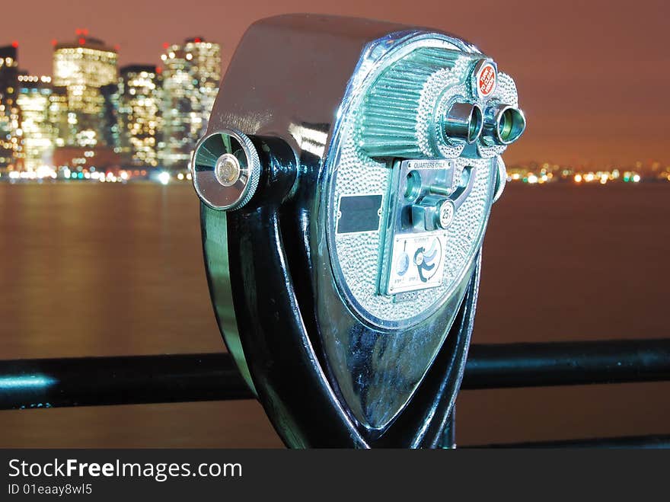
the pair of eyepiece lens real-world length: 0.11 metres.
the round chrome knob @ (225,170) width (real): 0.10 metres.
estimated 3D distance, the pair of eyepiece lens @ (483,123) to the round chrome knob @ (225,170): 0.35 metres.
